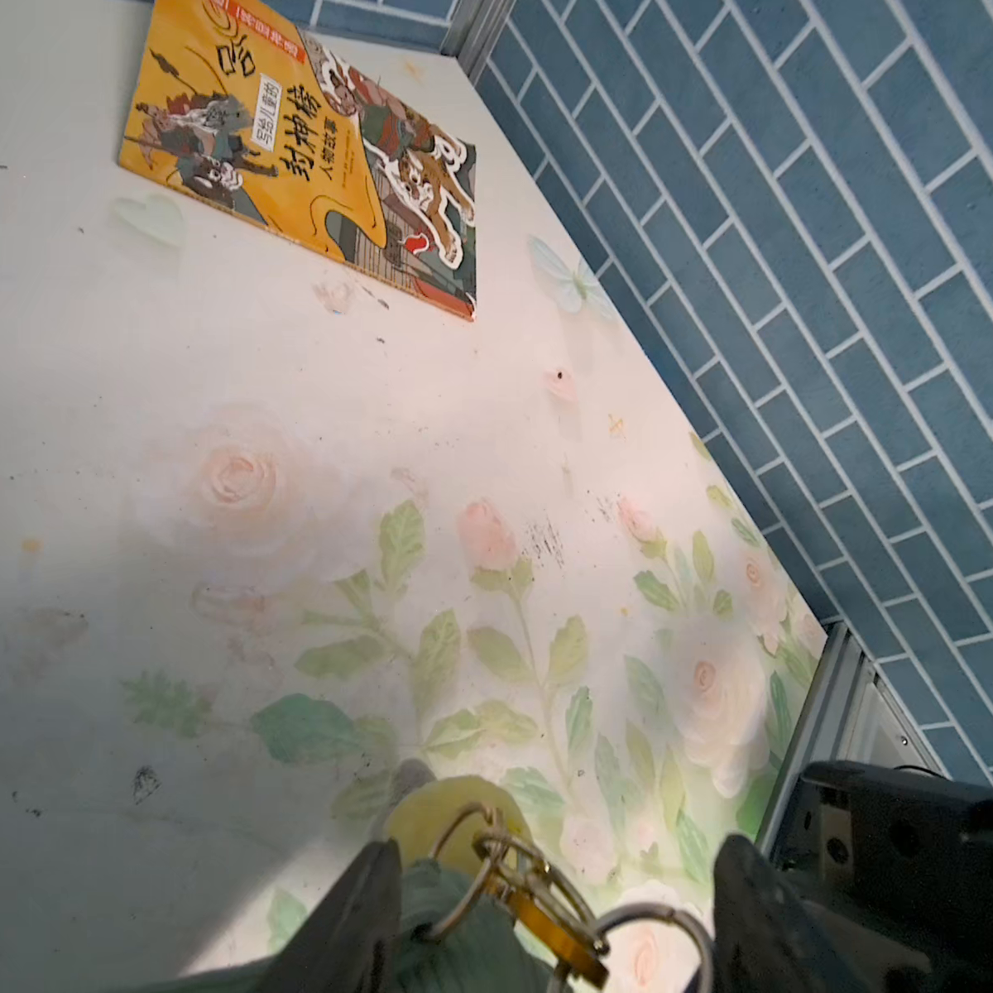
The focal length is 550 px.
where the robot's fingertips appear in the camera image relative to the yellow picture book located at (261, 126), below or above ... below
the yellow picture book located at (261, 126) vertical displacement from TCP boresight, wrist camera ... 146 millimetres up
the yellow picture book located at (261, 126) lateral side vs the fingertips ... left
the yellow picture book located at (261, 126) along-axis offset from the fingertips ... 378 millimetres
